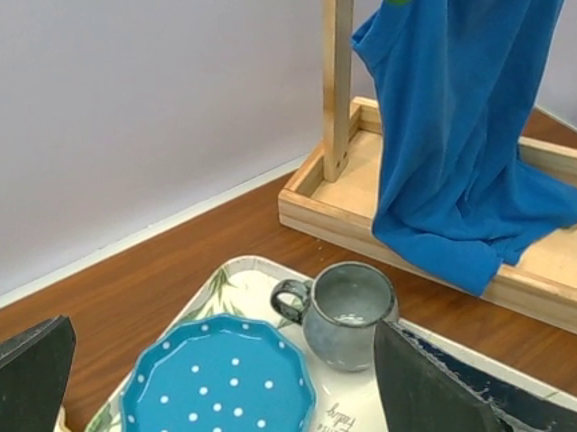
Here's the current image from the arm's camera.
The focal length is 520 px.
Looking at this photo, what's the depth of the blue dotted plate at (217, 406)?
51.1 centimetres

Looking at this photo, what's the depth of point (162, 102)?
64.4 centimetres

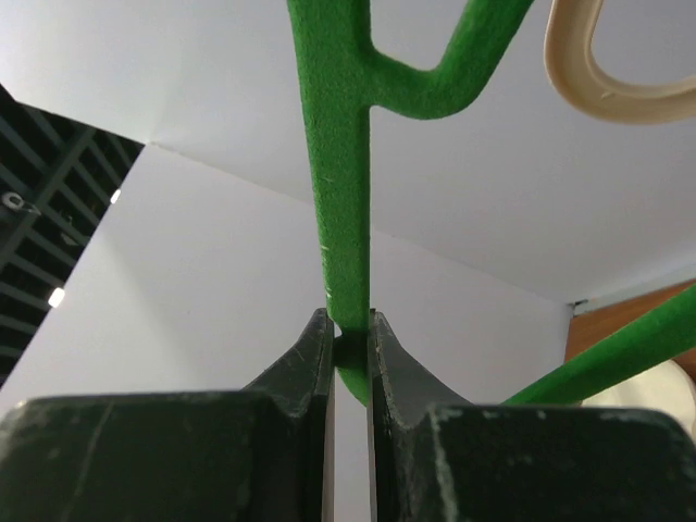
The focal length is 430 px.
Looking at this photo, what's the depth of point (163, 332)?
75.9 centimetres

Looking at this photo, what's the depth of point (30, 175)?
213.7 centimetres

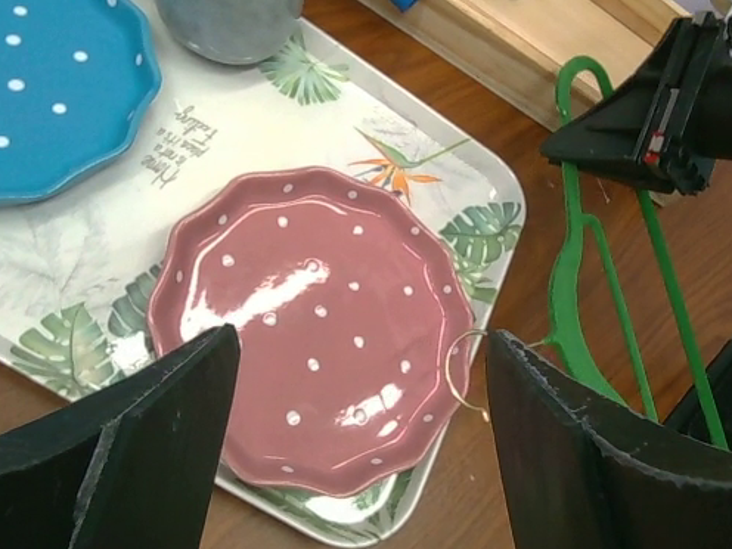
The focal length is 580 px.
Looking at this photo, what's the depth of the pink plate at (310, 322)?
35.0 centimetres

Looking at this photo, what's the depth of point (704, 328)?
50.2 centimetres

